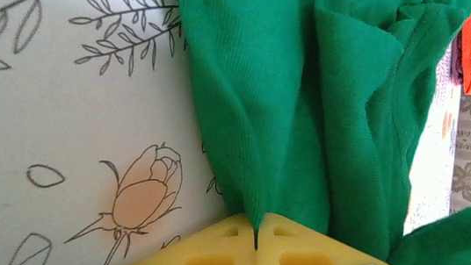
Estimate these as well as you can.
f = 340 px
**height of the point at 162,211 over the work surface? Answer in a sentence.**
Relative to the work surface, the height of the point at 162,211 is 0mm.

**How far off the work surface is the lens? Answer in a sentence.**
The lens's height over the work surface is 59mm.

